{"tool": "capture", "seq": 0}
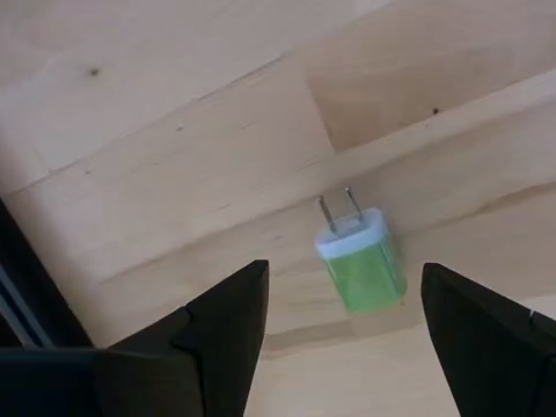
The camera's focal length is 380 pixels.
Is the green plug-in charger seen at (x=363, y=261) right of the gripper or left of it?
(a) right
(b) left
a
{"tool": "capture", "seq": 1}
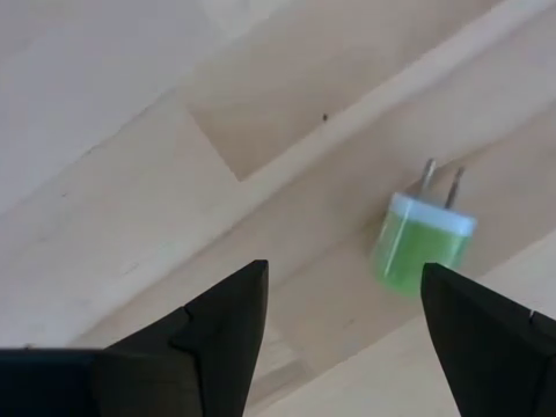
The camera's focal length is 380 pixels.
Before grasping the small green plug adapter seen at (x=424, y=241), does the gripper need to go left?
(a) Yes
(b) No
b
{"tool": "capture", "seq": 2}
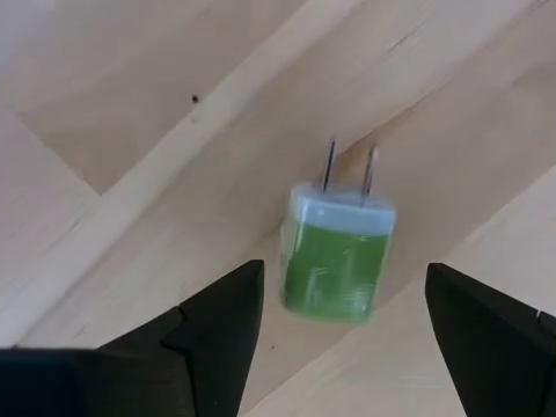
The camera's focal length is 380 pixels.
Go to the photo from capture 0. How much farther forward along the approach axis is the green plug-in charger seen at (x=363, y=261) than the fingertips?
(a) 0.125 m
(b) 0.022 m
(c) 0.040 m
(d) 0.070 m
c
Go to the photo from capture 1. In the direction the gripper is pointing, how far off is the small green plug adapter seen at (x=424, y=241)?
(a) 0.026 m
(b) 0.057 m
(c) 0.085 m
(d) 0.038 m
d
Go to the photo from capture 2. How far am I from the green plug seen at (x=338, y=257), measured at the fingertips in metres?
0.007 m
